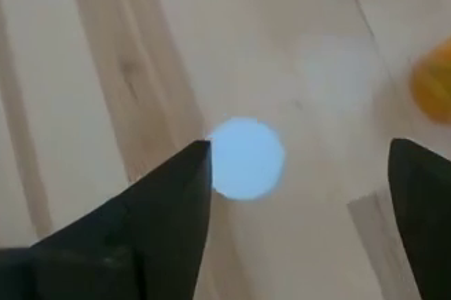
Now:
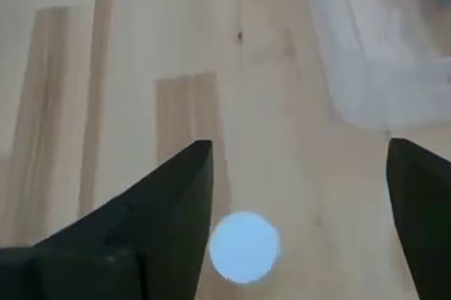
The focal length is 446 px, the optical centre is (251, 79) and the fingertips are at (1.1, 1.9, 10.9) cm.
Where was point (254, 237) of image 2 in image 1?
[253, 145]
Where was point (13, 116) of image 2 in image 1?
out of view
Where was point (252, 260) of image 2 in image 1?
[256, 174]
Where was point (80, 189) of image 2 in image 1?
[7, 117]
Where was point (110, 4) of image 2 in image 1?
out of view
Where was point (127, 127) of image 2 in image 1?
[46, 34]
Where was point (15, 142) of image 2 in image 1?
out of view
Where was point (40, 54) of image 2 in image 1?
out of view
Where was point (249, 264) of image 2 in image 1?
[254, 179]
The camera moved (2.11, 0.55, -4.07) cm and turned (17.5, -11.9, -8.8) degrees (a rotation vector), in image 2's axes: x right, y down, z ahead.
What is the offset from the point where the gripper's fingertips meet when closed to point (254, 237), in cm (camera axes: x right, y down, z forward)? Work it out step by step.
Match in image 1: (253, 145)
Lens distortion: small
Without the rotation = (253, 145) rotated by (-17.5, 11.9, 8.8) degrees = (329, 306)
Parallax in x = 329 - 254 = 75 px
Pixels from centre = 329 - 251 = 78 px
Depth = (focal length · move right - pixels from centre · move ahead) / parallax = (446 · 2.11 - 78 · (-4.07)) / 75 = (941.06 - (-317.46)) / 75 = 1258.52 / 75 = 16.8 cm
Right of the camera = (x - centre x) · depth / focal length = (254 - 251) · 16.8 / 446 = 0.1 cm
Down from the camera = (y - centre y) · depth / focal length = (237 - 79) · 16.8 / 446 = 6.0 cm
Offset = (right, down, depth) - fingertips = (0.1, 6.0, 16.8) - (1.1, 1.9, 10.9) = (-1.0, 4.1, 5.9) cm
Would the fingertips close on that exact spot? no
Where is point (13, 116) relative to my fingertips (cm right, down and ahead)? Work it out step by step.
Match in image 1: out of view, so can't triangulate
Depth ≈ 27.3 cm
Right of the camera = (x - centre x) · depth / focal length = (13 - 251) · 27.3 / 446 = -14.6 cm
Down from the camera = (y - centre y) · depth / focal length = (116 - 79) · 27.3 / 446 = 2.3 cm
Offset = (right, down, depth) - fingertips = (-14.6, 2.3, 27.3) - (1.1, 1.9, 10.9) = (-15.7, 0.4, 16.4) cm
Would the fingertips close on that exact spot? no
